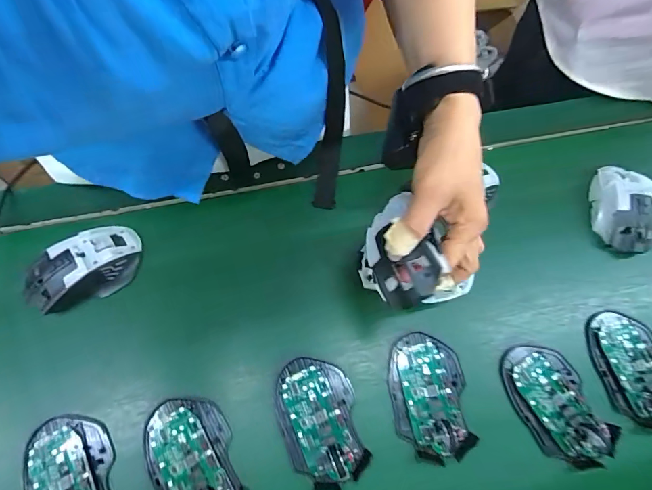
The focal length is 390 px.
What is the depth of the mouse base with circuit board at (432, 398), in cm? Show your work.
Edge pixels: (413, 332), (442, 465)
Actual size: about 13.1 cm
Size in the image = sqrt((442 - 413)^2 + (465 - 332)^2) = 136 px
Depth = focal length * actual size / size in the image = 390 * 13.1 / 136 = 37.6 cm
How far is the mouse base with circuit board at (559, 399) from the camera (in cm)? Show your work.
Edge pixels: (510, 346), (603, 466)
Actual size: about 14.5 cm
Size in the image = sqrt((603 - 510)^2 + (466 - 346)^2) = 152 px
Depth = focal length * actual size / size in the image = 390 * 14.5 / 152 = 37.2 cm
